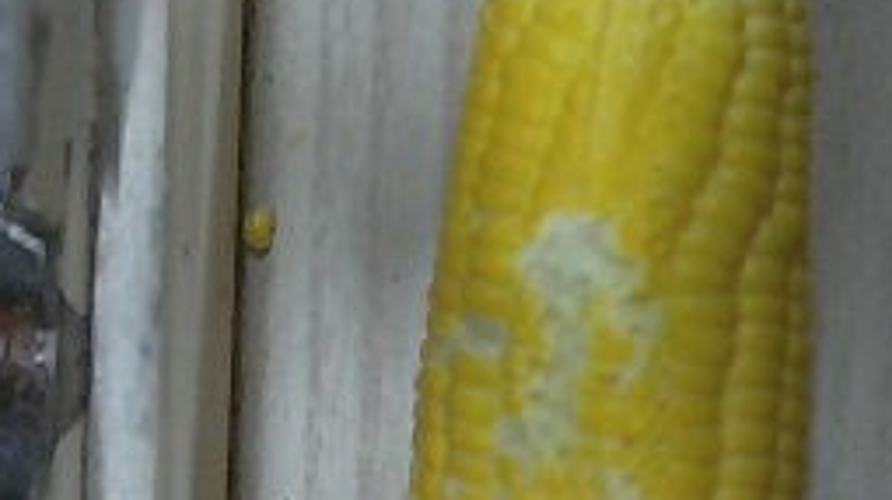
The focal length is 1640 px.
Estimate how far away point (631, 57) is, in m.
0.182
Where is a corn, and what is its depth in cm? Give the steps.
Location: (641, 379)
Edge pixels: (434, 271), (810, 303)
Size in the image = √((810 − 434)² + (303 − 271)²) = 377 px
True size ≈ 4.5 cm
Depth = focal length × true size ÷ size in the image = 1640 × 4.5 ÷ 377 = 19.6 cm
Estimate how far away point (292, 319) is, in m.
0.226
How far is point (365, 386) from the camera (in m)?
0.227
